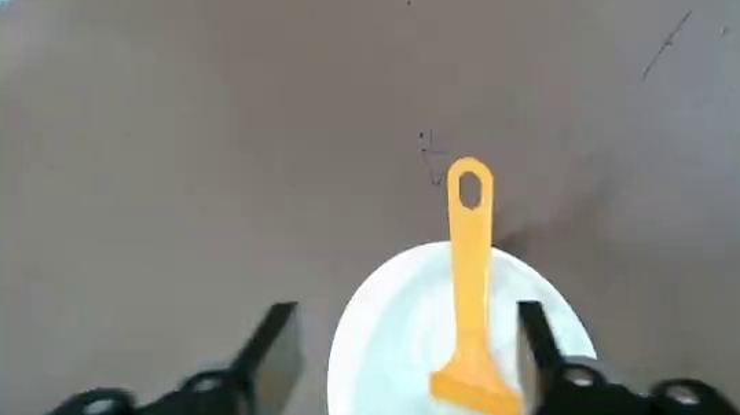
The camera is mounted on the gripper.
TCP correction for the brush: Right 2.4cm, then down 7.4cm.
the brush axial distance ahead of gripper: 6.7cm.
